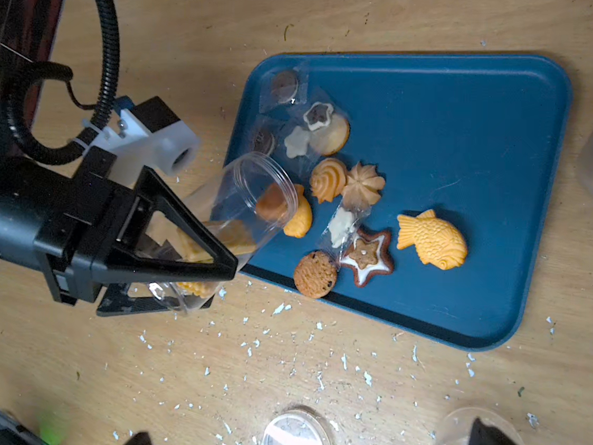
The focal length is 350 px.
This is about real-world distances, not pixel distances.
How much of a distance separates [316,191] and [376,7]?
0.186m

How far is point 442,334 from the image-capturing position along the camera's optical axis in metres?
0.274

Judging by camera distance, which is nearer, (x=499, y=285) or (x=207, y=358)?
(x=499, y=285)

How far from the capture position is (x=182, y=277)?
0.207 m

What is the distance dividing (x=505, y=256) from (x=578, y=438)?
0.403 ft

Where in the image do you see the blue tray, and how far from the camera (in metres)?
(480, 153), 0.290 metres

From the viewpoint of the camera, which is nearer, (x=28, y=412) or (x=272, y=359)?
(x=272, y=359)

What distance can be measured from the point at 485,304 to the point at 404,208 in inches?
3.80

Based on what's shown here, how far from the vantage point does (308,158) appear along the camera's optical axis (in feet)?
1.176

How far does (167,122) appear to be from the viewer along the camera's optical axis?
27.2 cm

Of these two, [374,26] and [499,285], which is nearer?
[499,285]

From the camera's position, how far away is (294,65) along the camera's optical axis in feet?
1.285

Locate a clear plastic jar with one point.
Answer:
(235, 209)

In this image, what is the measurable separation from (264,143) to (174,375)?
0.847ft

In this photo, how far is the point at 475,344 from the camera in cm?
26.3

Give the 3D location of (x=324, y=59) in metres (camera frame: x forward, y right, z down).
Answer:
(0.367, 0.030, -0.152)

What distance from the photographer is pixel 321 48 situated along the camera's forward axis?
38.8 cm

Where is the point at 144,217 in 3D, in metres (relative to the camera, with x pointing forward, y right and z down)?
(0.207, -0.087, -0.002)

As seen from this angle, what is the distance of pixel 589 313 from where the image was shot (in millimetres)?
237
